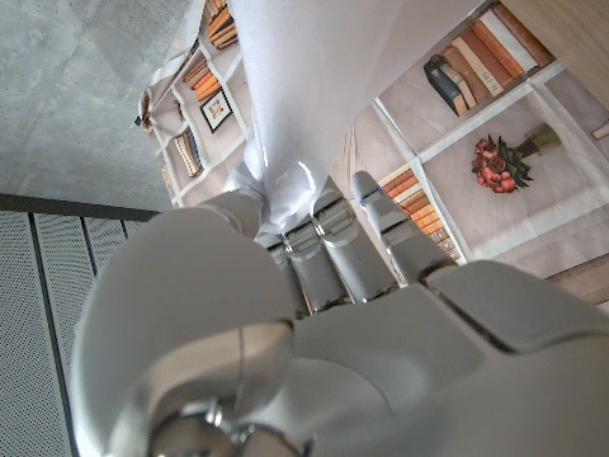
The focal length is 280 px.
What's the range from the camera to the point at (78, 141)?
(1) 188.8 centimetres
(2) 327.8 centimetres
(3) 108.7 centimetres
3
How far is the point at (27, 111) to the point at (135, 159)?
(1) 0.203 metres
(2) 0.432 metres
2
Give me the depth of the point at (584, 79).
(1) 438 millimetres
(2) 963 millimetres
1
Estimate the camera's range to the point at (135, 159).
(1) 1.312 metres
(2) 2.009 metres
1
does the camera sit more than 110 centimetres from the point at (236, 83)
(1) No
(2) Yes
1
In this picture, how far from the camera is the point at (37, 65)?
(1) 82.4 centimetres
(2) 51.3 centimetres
1
